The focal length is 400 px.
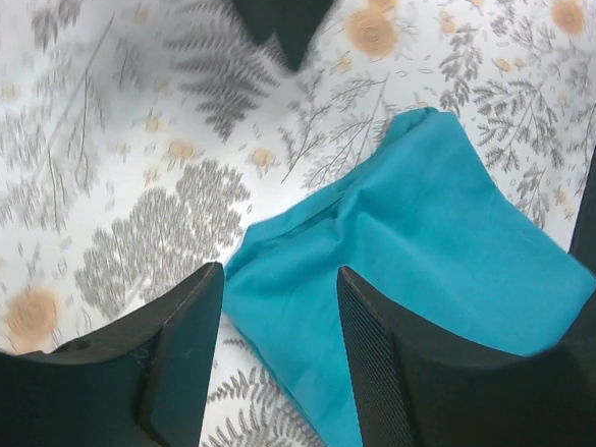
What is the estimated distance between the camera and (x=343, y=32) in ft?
1.10

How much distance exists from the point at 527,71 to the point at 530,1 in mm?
80

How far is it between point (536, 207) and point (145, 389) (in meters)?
0.37

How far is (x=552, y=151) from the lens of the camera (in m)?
0.37

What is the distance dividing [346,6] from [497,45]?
14.9 cm

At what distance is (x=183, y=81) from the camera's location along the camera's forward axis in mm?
292

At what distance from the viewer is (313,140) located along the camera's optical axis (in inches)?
12.16

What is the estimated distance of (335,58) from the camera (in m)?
0.33

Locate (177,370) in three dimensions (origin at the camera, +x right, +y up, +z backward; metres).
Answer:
(-0.027, -0.033, -0.087)

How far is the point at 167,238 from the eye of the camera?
0.27 meters

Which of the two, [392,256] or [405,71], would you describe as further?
[405,71]

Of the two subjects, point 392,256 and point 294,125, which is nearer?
point 392,256

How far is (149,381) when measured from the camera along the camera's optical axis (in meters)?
0.07

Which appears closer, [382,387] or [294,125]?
[382,387]

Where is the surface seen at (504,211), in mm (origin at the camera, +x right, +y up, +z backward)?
(161, 10, -317)

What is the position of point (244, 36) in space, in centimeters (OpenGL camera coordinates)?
(-4.3, 14.8, -31.2)

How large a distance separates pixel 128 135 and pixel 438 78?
26.0 cm

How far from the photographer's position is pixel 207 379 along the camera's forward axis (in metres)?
0.12

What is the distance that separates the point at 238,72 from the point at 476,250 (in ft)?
0.73

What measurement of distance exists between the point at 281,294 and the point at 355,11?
0.825ft

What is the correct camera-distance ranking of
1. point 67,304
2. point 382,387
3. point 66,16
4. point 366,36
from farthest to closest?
point 366,36
point 66,16
point 67,304
point 382,387

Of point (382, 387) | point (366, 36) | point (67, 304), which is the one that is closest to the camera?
point (382, 387)

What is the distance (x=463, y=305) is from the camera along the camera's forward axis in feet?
0.89
